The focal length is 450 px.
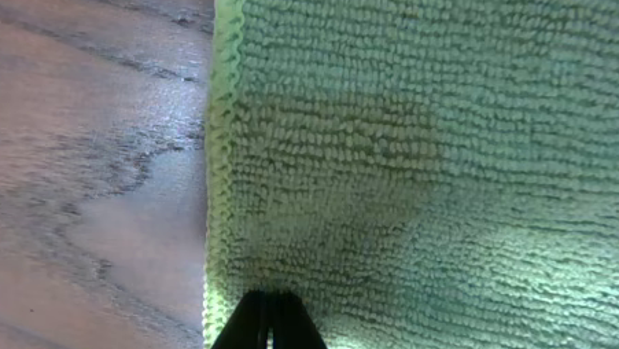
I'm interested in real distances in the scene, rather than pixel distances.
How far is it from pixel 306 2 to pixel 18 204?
2.86 inches

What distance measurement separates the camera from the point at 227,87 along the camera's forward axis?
73 mm

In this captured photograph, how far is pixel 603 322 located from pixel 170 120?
8.7 centimetres

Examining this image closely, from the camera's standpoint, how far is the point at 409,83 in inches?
2.83

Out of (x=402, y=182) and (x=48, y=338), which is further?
(x=48, y=338)

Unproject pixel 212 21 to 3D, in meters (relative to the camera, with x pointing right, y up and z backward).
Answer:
(-0.016, 0.025, -0.070)

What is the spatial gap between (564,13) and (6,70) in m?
0.09

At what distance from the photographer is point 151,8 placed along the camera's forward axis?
71 millimetres

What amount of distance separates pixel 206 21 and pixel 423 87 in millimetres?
36

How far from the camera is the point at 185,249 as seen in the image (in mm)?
91

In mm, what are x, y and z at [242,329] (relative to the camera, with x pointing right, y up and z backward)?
(-11, -26, -75)

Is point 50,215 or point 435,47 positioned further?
point 50,215

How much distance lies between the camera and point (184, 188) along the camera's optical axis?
8.5cm

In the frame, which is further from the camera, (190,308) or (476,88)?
(190,308)

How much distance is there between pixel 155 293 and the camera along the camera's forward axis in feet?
0.32

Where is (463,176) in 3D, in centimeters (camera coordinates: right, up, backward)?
(2.5, 0.0, -7.7)

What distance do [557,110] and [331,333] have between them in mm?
58

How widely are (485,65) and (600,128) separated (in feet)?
0.07

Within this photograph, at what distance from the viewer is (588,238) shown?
80 millimetres

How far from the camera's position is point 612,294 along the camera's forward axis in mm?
84

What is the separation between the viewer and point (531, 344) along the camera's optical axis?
9.0 cm
